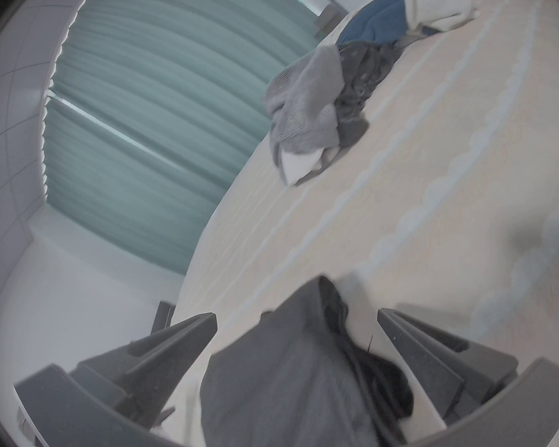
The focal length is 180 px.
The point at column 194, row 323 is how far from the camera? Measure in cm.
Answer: It's roughly 7.3 cm from the lens.
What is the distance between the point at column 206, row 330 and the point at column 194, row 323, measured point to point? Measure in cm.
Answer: Estimated: 1.0 cm.
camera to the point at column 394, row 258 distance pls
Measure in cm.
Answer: The camera is 10.4 cm from the point at column 394, row 258.
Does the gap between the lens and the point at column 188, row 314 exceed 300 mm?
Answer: Yes.
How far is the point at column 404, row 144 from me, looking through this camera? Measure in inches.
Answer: The point at column 404, row 144 sits about 5.3 in away.
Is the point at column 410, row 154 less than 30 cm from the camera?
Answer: Yes.
